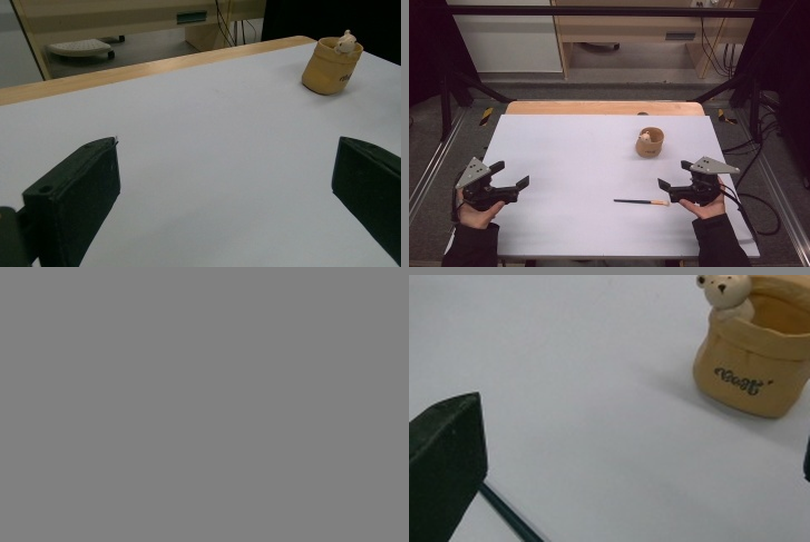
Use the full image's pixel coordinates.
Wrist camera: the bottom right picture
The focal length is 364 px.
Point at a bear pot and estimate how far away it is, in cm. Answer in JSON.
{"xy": [762, 342], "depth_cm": 21.7}
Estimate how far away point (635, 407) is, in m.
0.28
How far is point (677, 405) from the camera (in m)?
0.28
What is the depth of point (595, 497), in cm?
22.6
